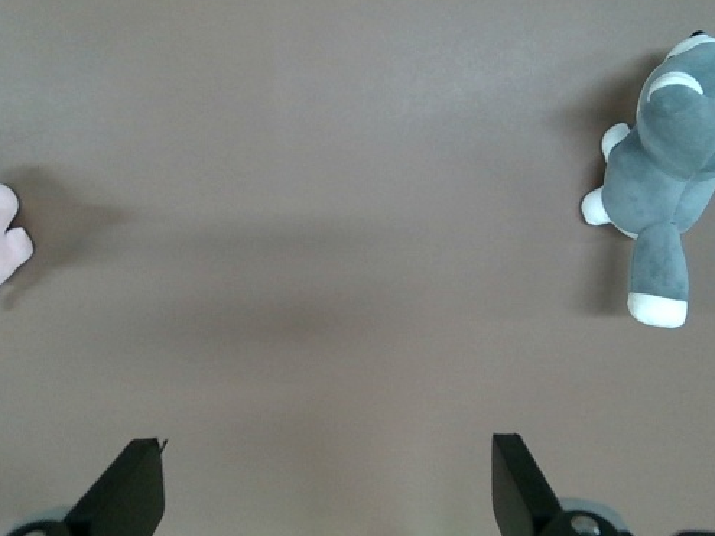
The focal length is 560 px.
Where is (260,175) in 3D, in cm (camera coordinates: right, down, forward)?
(-10.9, -10.4, 62.6)

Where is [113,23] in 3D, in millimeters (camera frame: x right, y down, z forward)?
(-266, -266, 596)

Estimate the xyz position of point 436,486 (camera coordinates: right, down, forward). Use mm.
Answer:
(98, 269, 701)

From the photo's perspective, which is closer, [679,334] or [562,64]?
[562,64]

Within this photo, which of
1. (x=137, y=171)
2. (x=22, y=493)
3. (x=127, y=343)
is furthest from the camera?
(x=22, y=493)

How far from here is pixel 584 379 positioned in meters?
0.66

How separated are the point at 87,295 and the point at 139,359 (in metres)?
0.10

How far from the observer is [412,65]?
1.942 feet

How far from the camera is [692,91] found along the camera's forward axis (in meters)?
0.44

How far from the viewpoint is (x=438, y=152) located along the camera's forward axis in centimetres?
61.1

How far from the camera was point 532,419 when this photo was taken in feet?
2.22

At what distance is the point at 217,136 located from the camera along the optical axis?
0.62 metres

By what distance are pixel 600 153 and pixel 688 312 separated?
21.3 cm

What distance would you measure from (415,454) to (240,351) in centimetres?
24.7

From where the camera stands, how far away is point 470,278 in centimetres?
64.1

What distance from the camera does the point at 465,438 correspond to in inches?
27.00

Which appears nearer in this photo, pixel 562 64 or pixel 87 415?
pixel 562 64

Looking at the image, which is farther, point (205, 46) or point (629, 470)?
point (629, 470)

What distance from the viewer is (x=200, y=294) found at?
66.0 centimetres

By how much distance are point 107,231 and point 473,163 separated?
0.43 meters

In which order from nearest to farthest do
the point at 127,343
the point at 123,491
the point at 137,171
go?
the point at 123,491, the point at 137,171, the point at 127,343

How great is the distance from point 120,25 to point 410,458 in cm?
60.2

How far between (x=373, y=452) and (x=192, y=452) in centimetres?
22.4
